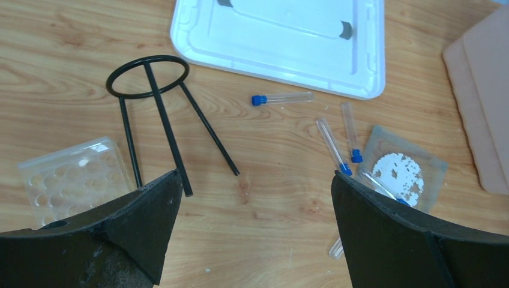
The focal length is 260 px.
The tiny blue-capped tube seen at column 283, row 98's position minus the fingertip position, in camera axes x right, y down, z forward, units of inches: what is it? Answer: (1.3, -3.1, 7.4)
